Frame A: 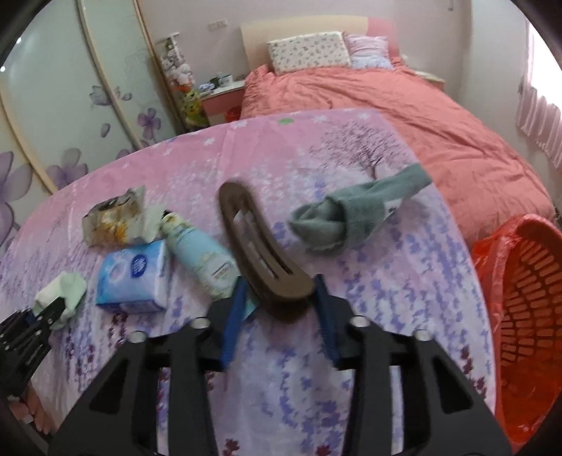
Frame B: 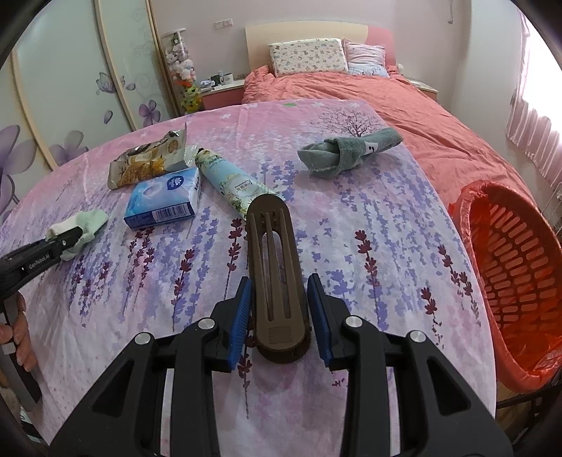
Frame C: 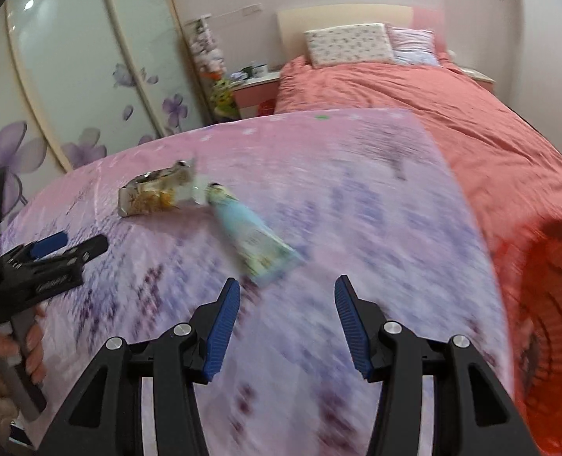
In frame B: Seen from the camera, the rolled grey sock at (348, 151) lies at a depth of 174 mm.
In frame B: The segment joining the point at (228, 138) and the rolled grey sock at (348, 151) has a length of 166 mm.
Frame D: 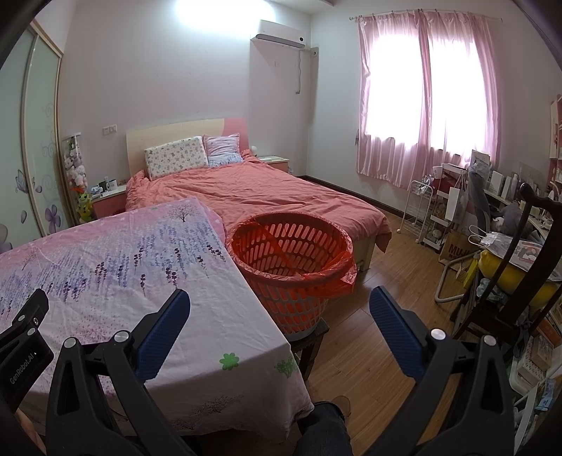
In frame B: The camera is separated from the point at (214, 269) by 144 mm.
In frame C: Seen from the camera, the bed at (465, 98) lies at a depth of 904 mm.
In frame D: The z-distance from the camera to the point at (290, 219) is 585 mm.
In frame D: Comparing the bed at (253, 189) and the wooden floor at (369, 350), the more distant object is the bed.
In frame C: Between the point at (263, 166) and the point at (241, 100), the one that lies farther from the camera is the point at (241, 100).
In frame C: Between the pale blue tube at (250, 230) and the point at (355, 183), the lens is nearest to the pale blue tube at (250, 230).
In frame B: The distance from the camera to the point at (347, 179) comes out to 190 mm.
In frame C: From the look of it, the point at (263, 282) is 168 mm from the camera.
